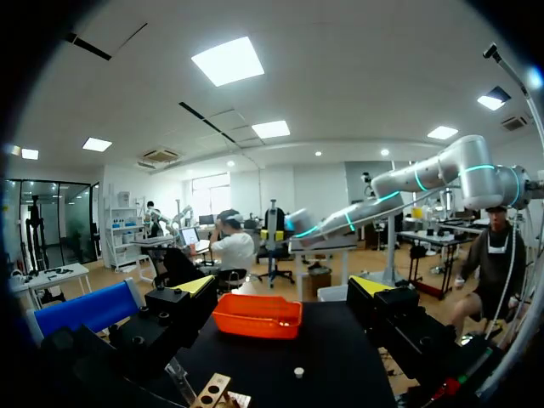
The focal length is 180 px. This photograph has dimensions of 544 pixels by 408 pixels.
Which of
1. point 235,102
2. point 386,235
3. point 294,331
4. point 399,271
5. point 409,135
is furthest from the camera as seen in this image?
point 386,235

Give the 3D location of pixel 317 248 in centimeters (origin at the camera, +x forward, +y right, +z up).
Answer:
(181.3, 38.0, -37.0)

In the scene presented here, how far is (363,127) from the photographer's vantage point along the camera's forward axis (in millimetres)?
2959

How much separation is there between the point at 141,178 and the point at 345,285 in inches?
213.88

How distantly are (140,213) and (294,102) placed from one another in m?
4.60

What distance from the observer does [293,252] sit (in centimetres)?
177.2

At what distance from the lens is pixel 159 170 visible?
4.20 metres

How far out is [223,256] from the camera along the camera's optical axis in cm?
179.7

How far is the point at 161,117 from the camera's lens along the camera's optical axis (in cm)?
195.1

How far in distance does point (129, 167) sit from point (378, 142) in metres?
6.31

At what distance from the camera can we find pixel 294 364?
34.5 cm

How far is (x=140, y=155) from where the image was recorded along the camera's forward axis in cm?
301.5

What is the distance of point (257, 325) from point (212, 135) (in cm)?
332.1

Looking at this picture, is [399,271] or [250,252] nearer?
[250,252]

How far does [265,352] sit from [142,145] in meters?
3.88

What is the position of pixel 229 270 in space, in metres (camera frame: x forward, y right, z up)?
(1.757, -0.524, -0.601)

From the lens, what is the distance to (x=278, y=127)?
2.91 m

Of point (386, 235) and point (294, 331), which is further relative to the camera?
point (386, 235)

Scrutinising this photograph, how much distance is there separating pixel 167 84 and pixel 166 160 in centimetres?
286.3

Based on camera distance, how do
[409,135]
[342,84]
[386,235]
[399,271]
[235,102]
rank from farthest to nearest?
[386,235]
[409,135]
[399,271]
[235,102]
[342,84]

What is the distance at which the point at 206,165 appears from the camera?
14.595ft

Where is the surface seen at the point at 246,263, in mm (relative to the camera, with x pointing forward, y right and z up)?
(1885, -374, -546)
